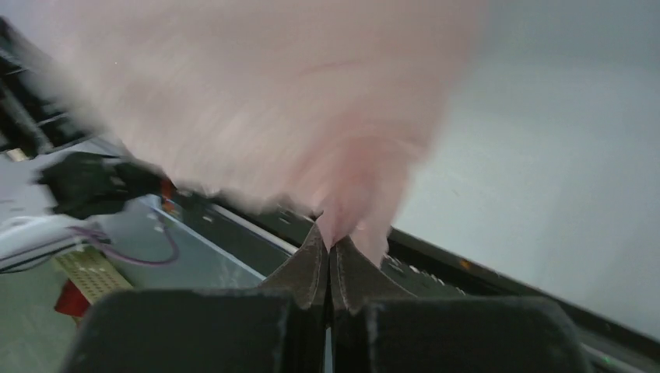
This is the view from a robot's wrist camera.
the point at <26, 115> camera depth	26 centimeters
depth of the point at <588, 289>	24 centimeters
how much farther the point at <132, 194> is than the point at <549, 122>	26 centimeters
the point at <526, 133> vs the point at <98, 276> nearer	the point at <526, 133>
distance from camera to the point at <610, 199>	22 centimeters
